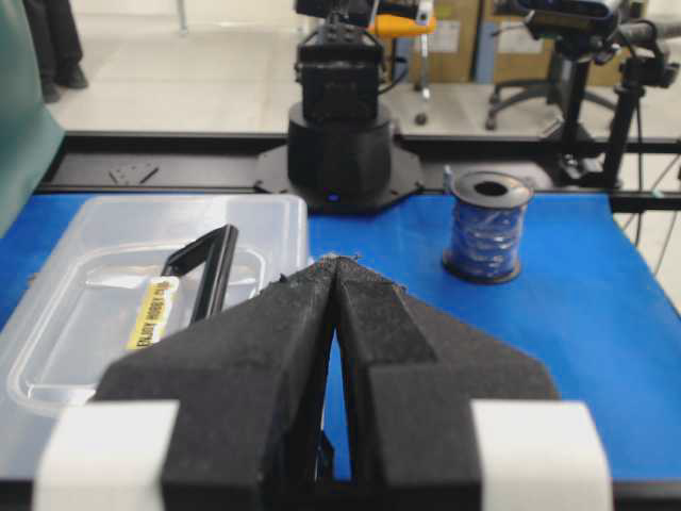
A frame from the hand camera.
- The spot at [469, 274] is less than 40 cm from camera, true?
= Nope
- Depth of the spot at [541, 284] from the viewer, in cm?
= 56.4
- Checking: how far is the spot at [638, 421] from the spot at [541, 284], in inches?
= 19.5
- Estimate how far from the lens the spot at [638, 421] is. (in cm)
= 8.7
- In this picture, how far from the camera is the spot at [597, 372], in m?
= 0.098
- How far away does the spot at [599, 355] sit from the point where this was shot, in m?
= 0.098
